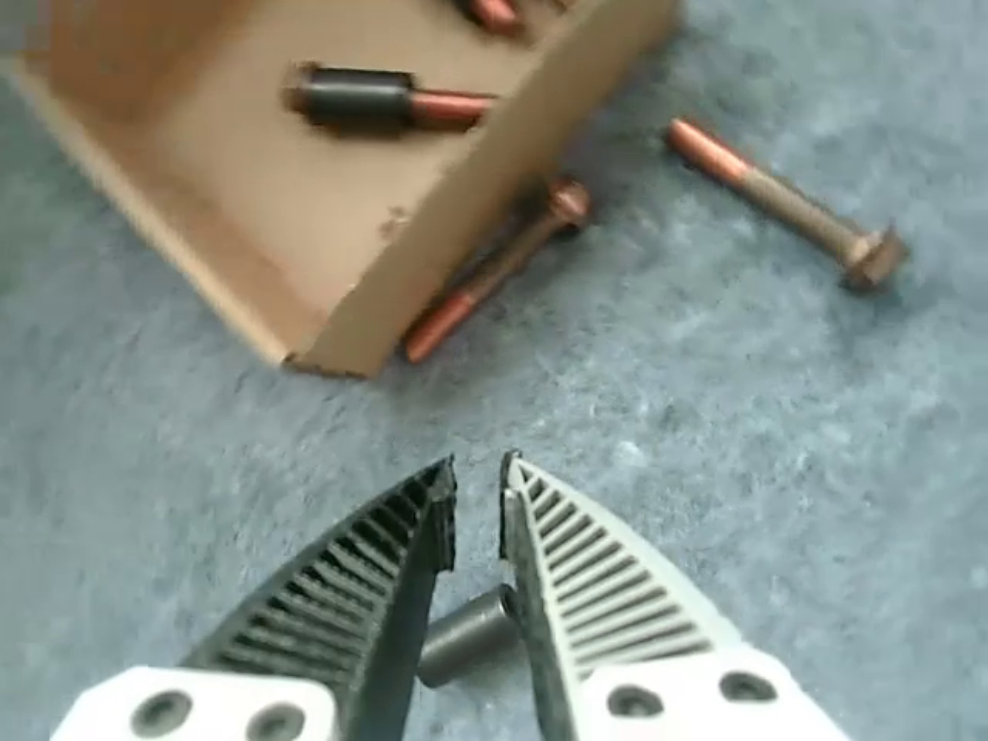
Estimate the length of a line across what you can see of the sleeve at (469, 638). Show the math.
Actual span: about 1.6 cm
Edge pixels: (453, 611), (483, 662)
Span in pixels = sqrt((483 - 453)^2 + (662 - 611)^2) = 59 px
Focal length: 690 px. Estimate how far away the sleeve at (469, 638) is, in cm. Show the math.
Distance from the camera = focal length * actual span / span in pixels = 690 * 1.6 / 59 = 18.7 cm
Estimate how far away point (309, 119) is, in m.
0.24
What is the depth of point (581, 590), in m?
0.09
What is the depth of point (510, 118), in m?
0.18
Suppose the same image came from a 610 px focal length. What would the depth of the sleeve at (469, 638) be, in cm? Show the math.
Distance from the camera = focal length * actual span / span in pixels = 610 * 1.6 / 59 = 16.5 cm
